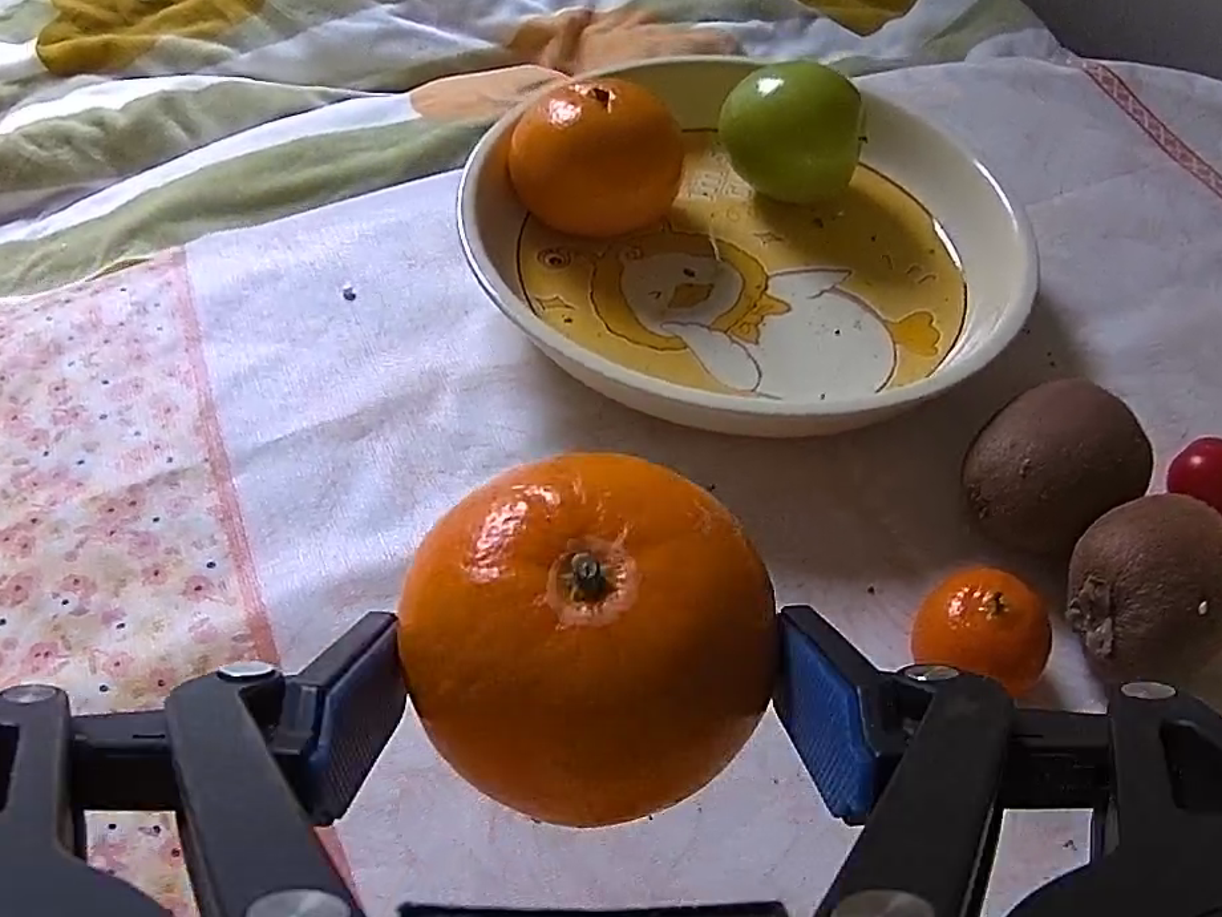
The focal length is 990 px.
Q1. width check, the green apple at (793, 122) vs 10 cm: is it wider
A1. No.

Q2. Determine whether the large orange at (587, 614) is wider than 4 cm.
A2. Yes.

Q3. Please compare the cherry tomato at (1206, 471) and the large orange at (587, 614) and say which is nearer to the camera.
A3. The large orange is nearer.

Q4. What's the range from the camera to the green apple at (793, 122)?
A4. Looks like 34.2 cm.

